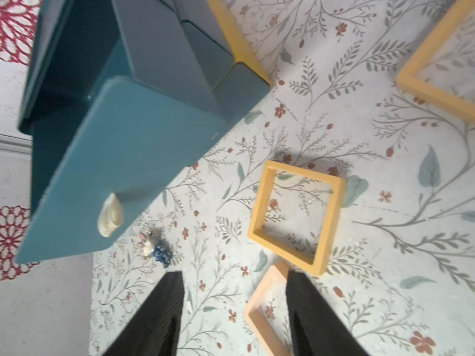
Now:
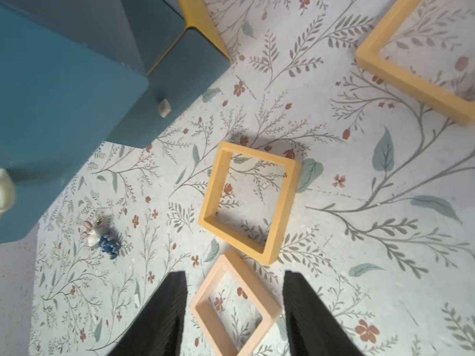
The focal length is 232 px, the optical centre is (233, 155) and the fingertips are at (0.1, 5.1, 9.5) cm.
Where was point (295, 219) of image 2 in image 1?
[342, 232]
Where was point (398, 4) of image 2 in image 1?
[438, 29]
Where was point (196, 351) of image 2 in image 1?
out of view
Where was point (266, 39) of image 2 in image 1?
[305, 65]
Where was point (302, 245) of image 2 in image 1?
[350, 258]
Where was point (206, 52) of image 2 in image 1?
[251, 81]
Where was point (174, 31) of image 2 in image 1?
[224, 67]
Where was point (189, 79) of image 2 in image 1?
[235, 105]
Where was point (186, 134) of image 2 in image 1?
[230, 153]
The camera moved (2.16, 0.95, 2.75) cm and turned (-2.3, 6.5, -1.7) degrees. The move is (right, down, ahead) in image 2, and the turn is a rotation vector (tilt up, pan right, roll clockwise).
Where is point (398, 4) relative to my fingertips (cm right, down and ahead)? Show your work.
Same point in image 1: (438, 29)
Lens distortion: small
Corrected for the turn = (438, 29) rotated by (2.3, -6.5, 1.7) degrees = (402, 34)
Parallax in y = 34 − 4 = 30 px
Pixels from centre = 34 − 155 = -121 px
Depth = (focal length × move down − pixels from centre × move ahead) / parallax = (232 × 0.95 − (-121) × 2.75) / 30 = (220.4 − (-332.75)) / 30 = 553.15 / 30 = 18.4 cm
Right of the camera ≈ 13.2 cm
Down from the camera ≈ -11.2 cm
From the fingertips = (right, down, depth) − fingertips = (13.2, -11.2, 18.4) − (0.1, 5.1, 9.5) = (13.1, -16.3, 8.9) cm
Between the fingers? no
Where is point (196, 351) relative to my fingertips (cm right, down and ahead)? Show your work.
Same point in image 1: out of view, so can't triangulate
Depth by eye ≈ 25.8 cm
Right of the camera ≈ -4.2 cm
Down from the camera ≈ 20.4 cm
From the fingertips = (right, down, depth) − fingertips = (-4.2, 20.4, 25.8) − (0.1, 5.1, 9.5) = (-4.3, 15.3, 16.3) cm
Between the fingers? no
